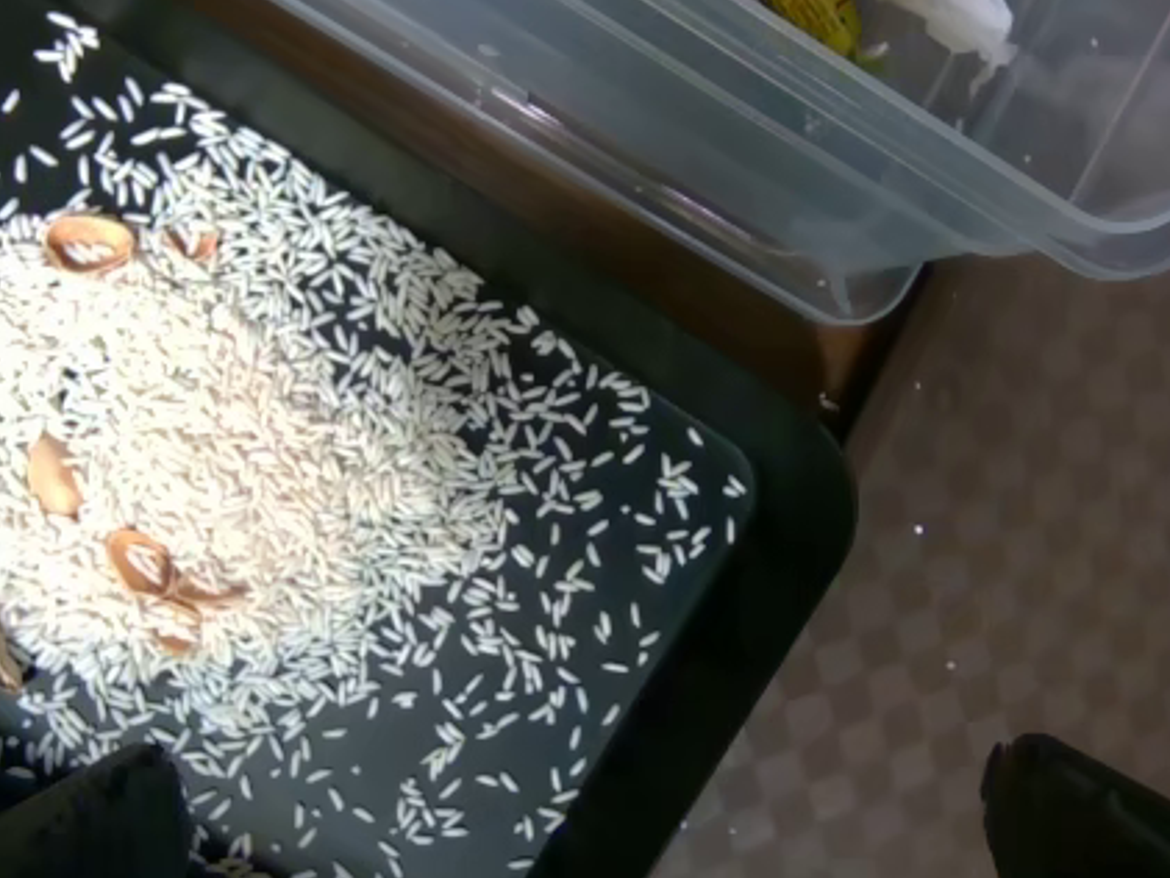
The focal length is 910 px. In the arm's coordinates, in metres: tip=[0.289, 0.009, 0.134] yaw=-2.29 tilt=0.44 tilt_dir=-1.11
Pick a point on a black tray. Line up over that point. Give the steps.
Black tray: pixel (673, 734)
Spot straight below the gripper: (478, 569)
Gap right in the image ≈ 0.050 m
Gap up in the image ≈ -0.042 m
Image right, in the arm's axes = (cos(yaw), sin(yaw)) = (cos(-2.29), sin(-2.29)) = (-0.659, -0.752)
Image up, in the arm's axes = (-sin(yaw), cos(yaw)) = (0.752, -0.659)
Move = gap right * image right + gap up * image up = 0.050 * (-0.659, -0.752) + (-0.042) * (0.752, -0.659) = (-0.065, -0.010) m
Target = tip + move = (0.289, 0.009) + (-0.065, -0.010) = (0.224, -0.001) m
Distance to move = sqrt((-0.065)^2 + (-0.010)^2) = 0.066 m
Lined up before moving (within 0.02 m)? 0.066 >= 0.02, so no
